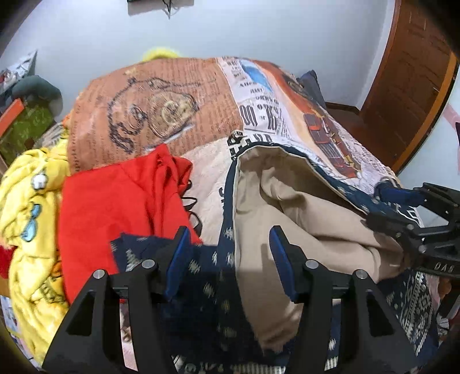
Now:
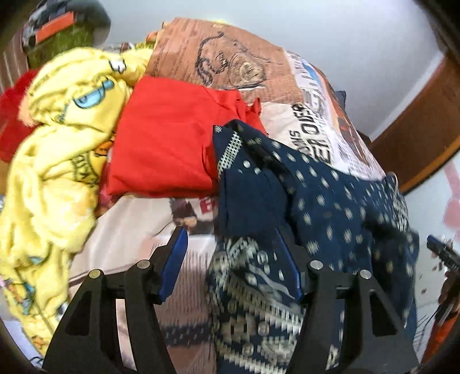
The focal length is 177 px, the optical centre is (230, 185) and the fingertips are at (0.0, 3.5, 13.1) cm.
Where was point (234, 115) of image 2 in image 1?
[148, 198]
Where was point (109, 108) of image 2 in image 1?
[44, 233]
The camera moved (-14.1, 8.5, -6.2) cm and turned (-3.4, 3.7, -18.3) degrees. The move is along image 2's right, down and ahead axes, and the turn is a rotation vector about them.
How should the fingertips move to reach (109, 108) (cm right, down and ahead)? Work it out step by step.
Match in image 1: (44, 233)
Lens distortion: too large to triangulate
Depth ≈ 19.7 cm
Right of the camera ≈ -18.0 cm
Down from the camera ≈ -11.4 cm
From the fingertips = (right, down, depth) − fingertips = (-18.0, -11.4, 19.7) − (0.0, 3.5, 13.1) = (-18.0, -14.9, 6.6) cm
Between the fingers? no
